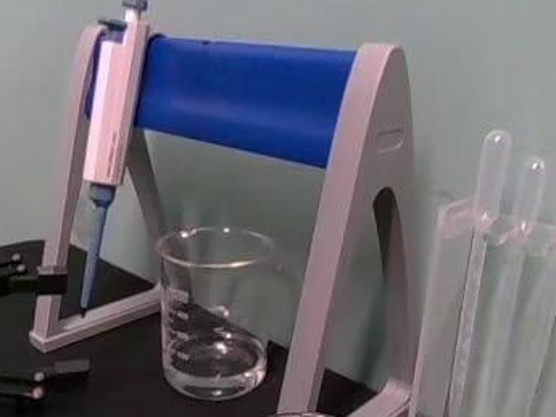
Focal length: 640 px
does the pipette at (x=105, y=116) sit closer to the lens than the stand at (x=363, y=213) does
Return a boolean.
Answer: false
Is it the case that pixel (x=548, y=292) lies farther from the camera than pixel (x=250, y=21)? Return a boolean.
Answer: false
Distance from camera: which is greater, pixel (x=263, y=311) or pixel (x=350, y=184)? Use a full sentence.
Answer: In terms of distance to the camera, between pixel (x=263, y=311) and pixel (x=350, y=184) the larger belongs to pixel (x=263, y=311).
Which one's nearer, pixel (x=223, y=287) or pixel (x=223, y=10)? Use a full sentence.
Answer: Between pixel (x=223, y=287) and pixel (x=223, y=10), the one more in the foreground is pixel (x=223, y=287).
